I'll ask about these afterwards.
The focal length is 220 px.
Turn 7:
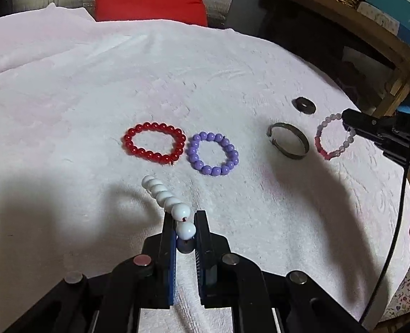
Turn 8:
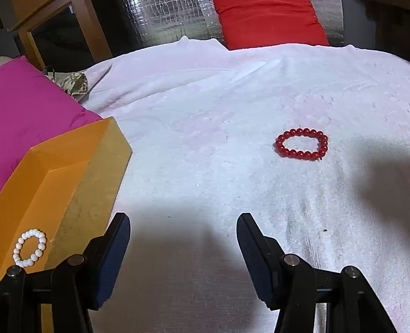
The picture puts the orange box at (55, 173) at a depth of 13 inches.
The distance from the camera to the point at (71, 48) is 28 inches.
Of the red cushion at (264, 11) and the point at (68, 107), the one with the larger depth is the red cushion at (264, 11).
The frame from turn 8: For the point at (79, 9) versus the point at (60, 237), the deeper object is the point at (79, 9).
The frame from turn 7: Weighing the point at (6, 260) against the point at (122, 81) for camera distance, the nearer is the point at (6, 260).
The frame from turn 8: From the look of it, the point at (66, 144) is 12 inches from the camera.
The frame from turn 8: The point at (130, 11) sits 31 inches from the camera.
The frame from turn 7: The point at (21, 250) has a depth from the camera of 5 inches.
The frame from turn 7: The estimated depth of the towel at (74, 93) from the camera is 10 inches.
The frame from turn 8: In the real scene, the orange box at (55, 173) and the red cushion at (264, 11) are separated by 33 inches, point to point.
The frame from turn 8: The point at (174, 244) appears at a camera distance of 8 inches.
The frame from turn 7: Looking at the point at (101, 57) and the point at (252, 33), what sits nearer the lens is the point at (101, 57).
